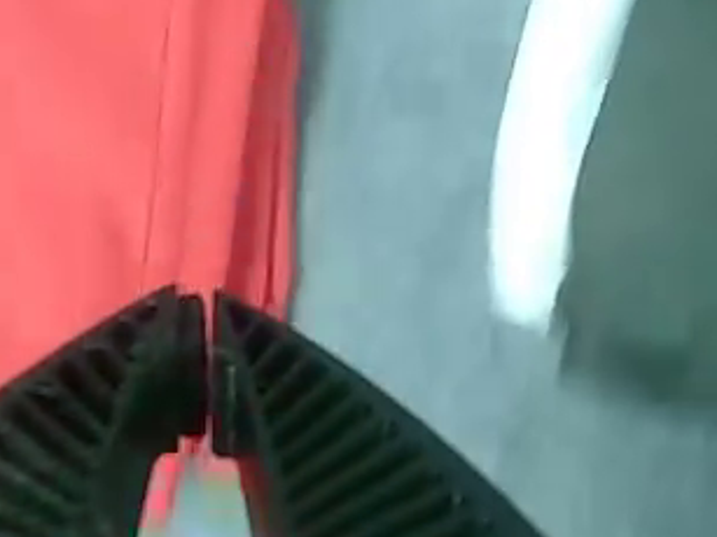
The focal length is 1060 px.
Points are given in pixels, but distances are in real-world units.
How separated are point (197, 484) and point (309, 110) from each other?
0.312ft

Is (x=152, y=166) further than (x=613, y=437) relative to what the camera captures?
No

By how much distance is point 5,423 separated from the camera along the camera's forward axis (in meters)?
0.104

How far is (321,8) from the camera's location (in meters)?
0.207

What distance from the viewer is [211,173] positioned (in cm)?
21.9

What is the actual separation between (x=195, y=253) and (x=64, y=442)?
0.126 meters

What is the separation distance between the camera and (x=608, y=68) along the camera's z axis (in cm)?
20.0

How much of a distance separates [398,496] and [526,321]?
0.463ft

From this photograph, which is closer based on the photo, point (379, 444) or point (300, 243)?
point (379, 444)

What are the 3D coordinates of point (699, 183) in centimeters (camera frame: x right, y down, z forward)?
(6.3, -1.6, 20.3)

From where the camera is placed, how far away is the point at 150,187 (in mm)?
221

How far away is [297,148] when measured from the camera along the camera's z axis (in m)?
0.219

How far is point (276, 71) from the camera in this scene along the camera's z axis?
210 millimetres

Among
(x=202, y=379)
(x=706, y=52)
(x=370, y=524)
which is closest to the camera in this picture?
(x=370, y=524)

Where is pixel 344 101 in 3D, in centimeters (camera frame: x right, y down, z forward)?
(-0.3, -3.4, 21.5)

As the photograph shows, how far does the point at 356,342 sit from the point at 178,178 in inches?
2.13

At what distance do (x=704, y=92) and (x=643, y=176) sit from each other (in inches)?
0.73

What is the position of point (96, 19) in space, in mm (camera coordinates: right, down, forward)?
(-52, -50, 206)

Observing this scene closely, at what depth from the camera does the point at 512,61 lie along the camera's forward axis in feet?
0.697

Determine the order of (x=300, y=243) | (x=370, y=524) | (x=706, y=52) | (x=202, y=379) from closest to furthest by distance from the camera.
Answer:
(x=370, y=524) < (x=202, y=379) < (x=706, y=52) < (x=300, y=243)

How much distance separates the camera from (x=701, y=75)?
0.196 meters

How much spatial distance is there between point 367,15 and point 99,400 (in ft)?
0.391

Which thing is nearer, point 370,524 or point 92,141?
point 370,524
